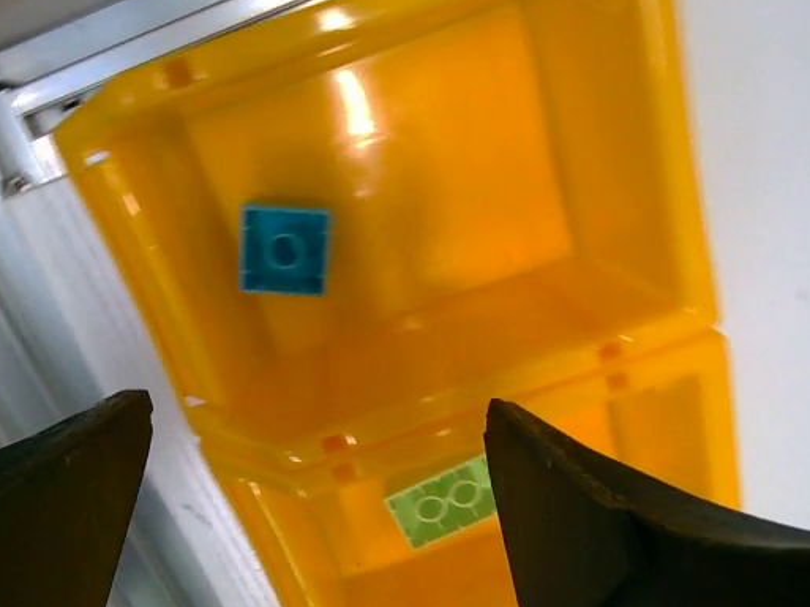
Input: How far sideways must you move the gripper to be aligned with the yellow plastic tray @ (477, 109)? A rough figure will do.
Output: right by 6 centimeters
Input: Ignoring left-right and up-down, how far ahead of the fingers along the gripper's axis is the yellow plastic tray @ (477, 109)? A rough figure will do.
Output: 13 centimeters
